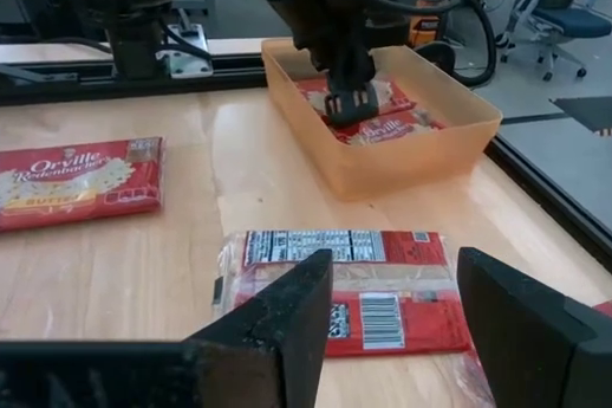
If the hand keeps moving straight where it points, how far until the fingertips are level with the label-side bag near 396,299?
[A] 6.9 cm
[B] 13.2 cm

[B]

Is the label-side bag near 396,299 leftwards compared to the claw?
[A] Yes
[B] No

[B]

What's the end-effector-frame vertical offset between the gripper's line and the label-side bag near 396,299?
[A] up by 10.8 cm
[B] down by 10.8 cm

[B]

